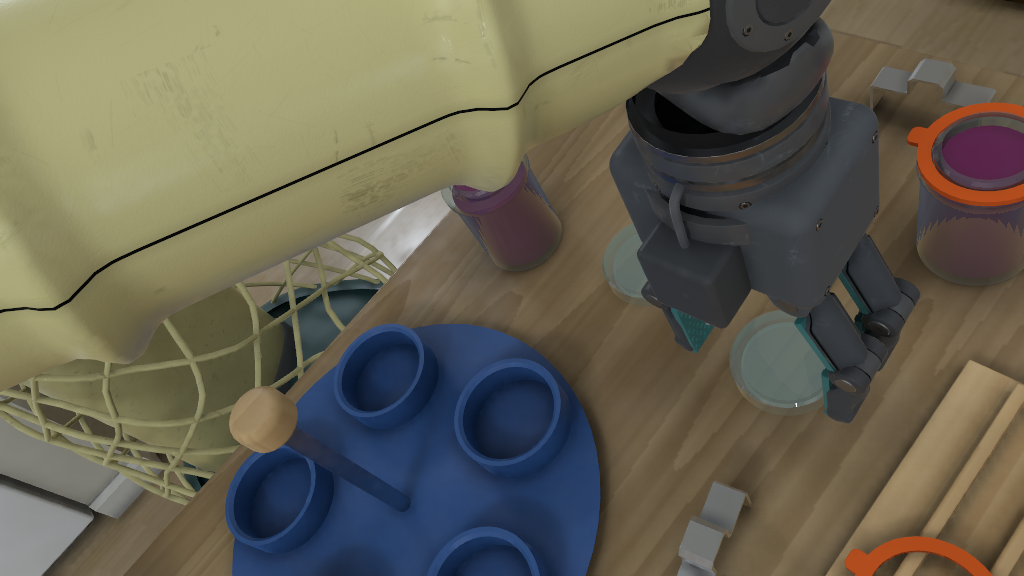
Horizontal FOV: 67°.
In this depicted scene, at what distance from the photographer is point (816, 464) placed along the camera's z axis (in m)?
0.384

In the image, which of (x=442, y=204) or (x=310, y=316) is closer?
(x=310, y=316)

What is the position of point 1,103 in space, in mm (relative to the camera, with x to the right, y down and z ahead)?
(-85, -31, 128)

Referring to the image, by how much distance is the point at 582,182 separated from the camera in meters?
0.539

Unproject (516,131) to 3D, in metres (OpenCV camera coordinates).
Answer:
(0.001, -0.033, 0.163)

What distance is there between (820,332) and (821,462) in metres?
0.111

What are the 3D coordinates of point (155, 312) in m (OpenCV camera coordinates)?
(-0.074, 0.005, 0.159)

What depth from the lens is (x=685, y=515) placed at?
395 mm

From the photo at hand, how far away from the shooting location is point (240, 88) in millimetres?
139

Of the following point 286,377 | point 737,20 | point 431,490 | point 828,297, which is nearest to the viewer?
point 737,20

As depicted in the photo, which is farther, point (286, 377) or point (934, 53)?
point (934, 53)

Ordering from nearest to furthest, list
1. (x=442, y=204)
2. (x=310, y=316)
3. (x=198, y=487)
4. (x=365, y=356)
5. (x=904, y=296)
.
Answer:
(x=904, y=296)
(x=365, y=356)
(x=198, y=487)
(x=310, y=316)
(x=442, y=204)

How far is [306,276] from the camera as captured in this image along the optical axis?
185.5 centimetres

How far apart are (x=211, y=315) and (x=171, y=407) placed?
0.525 feet

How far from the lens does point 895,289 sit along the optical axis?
31.8 centimetres

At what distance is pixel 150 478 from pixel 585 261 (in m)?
0.889

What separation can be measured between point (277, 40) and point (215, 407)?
3.946ft

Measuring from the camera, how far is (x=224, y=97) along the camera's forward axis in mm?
139

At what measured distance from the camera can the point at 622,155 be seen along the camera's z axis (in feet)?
0.926

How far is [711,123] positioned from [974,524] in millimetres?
236

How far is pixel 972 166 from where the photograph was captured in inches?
13.95

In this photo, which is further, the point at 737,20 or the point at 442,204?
the point at 442,204

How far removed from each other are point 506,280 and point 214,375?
2.864ft
